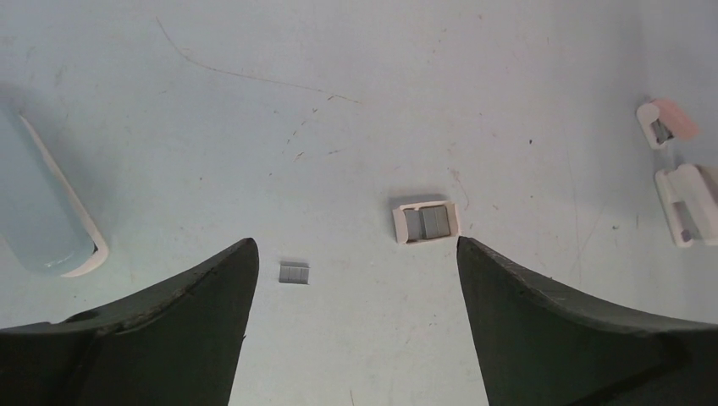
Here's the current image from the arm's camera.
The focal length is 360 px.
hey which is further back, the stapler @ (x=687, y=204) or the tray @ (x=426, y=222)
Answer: The stapler.
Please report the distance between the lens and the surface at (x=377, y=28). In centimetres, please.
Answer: 34.1 cm.
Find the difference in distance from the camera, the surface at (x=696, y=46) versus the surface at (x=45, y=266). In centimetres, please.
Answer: 40.8 cm.
